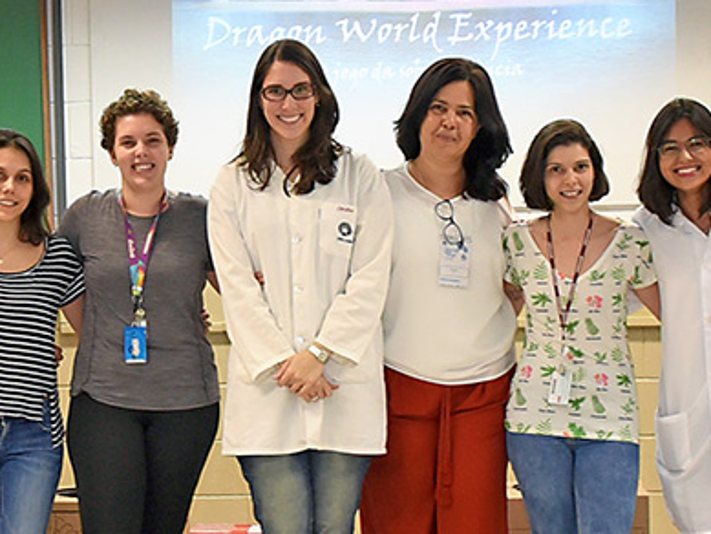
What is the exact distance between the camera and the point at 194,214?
3.76 metres

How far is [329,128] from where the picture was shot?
3684mm

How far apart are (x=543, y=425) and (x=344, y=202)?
27.8 inches

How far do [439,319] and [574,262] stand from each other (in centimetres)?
35

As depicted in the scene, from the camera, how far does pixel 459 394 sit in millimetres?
3703

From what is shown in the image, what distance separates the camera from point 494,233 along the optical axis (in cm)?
373

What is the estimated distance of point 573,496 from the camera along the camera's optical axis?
3709 millimetres

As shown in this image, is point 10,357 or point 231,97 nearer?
point 10,357

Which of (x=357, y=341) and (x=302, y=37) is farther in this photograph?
(x=302, y=37)

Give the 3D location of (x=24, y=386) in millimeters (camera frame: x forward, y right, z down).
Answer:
(3592, -784, 284)

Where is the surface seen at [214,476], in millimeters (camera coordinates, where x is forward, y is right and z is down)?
(5771, -534, 793)

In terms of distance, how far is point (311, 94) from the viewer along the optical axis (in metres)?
3.64

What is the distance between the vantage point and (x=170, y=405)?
3.62 meters

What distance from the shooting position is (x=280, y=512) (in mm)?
3619

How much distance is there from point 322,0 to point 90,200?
7.69ft

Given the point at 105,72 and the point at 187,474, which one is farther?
the point at 105,72

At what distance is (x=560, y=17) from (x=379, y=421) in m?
2.72

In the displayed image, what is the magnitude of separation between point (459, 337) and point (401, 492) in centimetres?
41

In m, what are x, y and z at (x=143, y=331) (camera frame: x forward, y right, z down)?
(3.62, -0.50, 0.15)

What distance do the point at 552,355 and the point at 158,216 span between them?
3.31ft

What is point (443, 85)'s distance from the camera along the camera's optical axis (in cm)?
369
